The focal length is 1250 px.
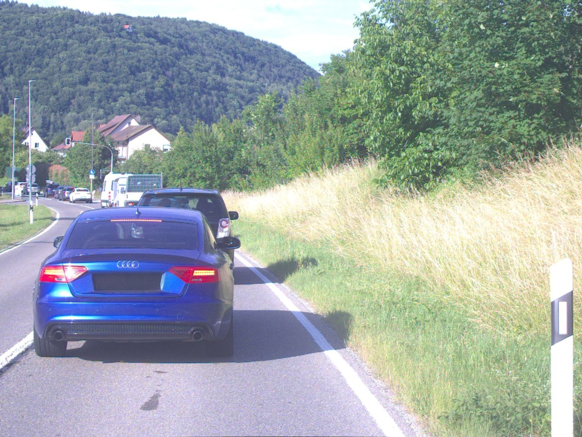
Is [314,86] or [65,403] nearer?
[65,403]

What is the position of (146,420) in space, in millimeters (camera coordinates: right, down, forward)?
(-976, 1360, 8430)

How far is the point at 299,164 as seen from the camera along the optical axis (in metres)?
63.4

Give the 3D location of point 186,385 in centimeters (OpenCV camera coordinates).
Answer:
(-84, 133, 1001)

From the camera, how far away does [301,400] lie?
9.26m

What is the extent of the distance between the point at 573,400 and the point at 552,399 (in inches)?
13.7

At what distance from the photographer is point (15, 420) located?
847 centimetres

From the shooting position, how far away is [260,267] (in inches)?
1001

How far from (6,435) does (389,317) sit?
663 cm

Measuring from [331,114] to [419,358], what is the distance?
5511cm

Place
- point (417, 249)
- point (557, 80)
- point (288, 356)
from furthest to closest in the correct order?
point (557, 80)
point (417, 249)
point (288, 356)

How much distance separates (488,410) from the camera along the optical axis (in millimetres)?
7728

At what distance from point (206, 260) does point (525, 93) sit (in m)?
17.3

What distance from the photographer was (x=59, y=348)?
1088cm

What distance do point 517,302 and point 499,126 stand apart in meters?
14.7

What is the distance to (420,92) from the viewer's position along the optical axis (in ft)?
117

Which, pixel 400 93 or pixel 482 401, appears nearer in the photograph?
pixel 482 401

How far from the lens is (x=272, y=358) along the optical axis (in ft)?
38.2

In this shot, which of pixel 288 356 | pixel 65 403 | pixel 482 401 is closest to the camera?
pixel 482 401

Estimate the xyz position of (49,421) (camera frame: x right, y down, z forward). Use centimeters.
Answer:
(-163, 135, 838)

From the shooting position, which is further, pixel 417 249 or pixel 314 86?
pixel 314 86

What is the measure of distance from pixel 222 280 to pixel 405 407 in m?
2.31

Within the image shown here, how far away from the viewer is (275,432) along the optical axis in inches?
317
